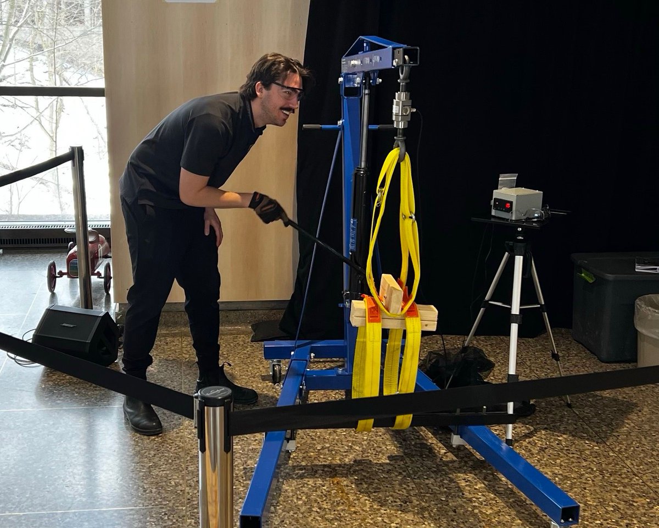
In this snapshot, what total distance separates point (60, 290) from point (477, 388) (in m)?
3.58

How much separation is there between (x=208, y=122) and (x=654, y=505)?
6.43 ft

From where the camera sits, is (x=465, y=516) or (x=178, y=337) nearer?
(x=465, y=516)

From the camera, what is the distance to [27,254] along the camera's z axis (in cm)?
532

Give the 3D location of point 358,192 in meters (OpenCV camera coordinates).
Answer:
(0.11, -0.27, 2.78)

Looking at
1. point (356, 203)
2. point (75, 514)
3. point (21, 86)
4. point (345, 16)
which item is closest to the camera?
point (75, 514)

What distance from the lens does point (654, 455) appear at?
2.74m

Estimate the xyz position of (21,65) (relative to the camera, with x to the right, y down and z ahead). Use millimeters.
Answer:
(-2066, -1329, 4988)

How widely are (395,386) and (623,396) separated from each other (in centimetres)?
140

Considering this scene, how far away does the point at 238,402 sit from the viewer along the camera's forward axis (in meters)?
3.11

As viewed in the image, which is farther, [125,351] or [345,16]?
[345,16]

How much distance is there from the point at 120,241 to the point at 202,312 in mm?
1114

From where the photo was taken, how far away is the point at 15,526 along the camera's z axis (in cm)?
221

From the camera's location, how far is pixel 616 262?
366cm

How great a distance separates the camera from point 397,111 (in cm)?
226

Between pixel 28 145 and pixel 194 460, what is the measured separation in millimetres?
3382

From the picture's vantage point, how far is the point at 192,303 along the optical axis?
304 centimetres

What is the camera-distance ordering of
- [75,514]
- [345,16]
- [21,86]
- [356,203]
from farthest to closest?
1. [21,86]
2. [345,16]
3. [356,203]
4. [75,514]

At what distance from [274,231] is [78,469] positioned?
6.02ft

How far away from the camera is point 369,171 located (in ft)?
9.27

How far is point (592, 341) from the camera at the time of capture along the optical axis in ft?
12.2

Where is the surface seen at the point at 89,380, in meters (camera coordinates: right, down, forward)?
(-0.52, 0.25, 1.61)

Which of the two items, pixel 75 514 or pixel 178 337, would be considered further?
pixel 178 337
